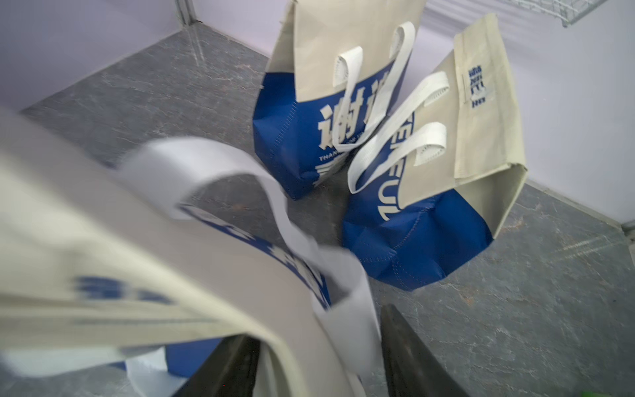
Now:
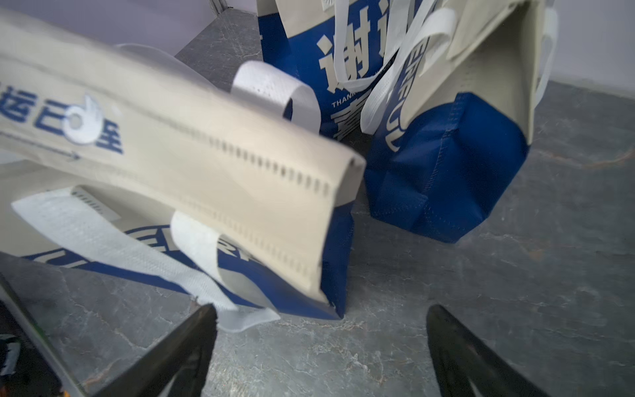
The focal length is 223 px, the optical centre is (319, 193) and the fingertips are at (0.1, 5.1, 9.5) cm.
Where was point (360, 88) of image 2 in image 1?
[347, 149]
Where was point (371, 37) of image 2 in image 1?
[361, 109]
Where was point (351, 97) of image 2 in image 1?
[336, 154]
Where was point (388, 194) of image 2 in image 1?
[363, 246]
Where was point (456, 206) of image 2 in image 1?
[422, 265]
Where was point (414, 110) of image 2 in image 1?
[415, 200]
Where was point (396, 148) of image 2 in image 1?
[387, 218]
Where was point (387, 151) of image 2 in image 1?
[377, 217]
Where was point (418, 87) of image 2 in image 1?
[416, 180]
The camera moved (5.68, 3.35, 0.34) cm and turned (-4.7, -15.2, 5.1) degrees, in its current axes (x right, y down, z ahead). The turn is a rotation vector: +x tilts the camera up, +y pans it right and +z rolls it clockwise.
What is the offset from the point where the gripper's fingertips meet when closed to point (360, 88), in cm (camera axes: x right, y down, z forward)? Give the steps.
Same point in image 1: (347, 149)
Lens distortion: small
Corrected for the turn = (347, 149) rotated by (4.7, 15.2, -5.1) degrees = (407, 120)
Shift in x = 407 - 360 = 47 px
Pixels from centre = 407 - 319 = 88 px
Depth = (focal length * move right - pixels from centre * move ahead) / shift = (223 * 5.68 - 88 * 0.34) / 47 = (1266.64 - 29.92) / 47 = 1236.72 / 47 = 26.3 cm
Right of the camera ~ 5.0 cm
Down from the camera ~ -11.6 cm
From the fingertips = (right, down, depth) - fingertips = (5.0, -11.6, 26.3) - (0.1, 5.1, 9.5) = (4.9, -16.7, 16.8) cm
Between the fingers? no
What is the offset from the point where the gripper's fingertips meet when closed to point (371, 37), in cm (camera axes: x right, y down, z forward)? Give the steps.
Same point in image 1: (361, 109)
Lens distortion: small
Corrected for the turn = (361, 109) rotated by (4.7, 15.2, -5.1) degrees = (420, 72)
Shift in x = 420 - 371 = 49 px
Pixels from centre = 420 - 319 = 101 px
Depth = (focal length * move right - pixels from centre * move ahead) / shift = (223 * 5.68 - 101 * 0.34) / 49 = (1266.64 - 34.34) / 49 = 1232.3 / 49 = 25.1 cm
Right of the camera ~ 6.0 cm
Down from the camera ~ -16.4 cm
From the fingertips = (right, down, depth) - fingertips = (6.0, -16.4, 25.1) - (0.1, 5.1, 9.5) = (5.9, -21.5, 15.6) cm
Between the fingers? no
